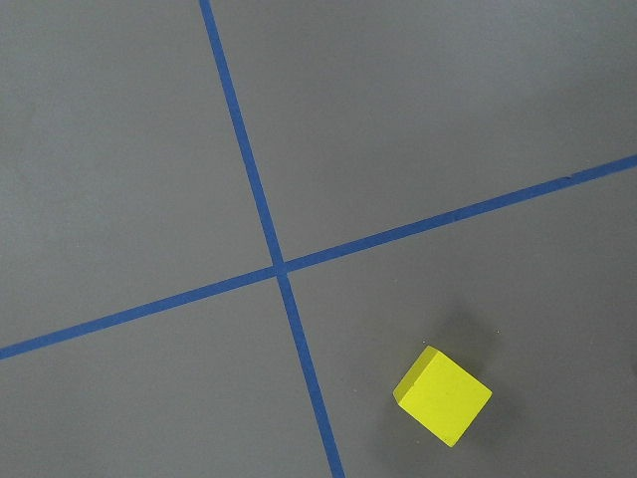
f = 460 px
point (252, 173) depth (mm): 425
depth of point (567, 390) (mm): 380
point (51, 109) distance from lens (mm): 449
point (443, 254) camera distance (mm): 403
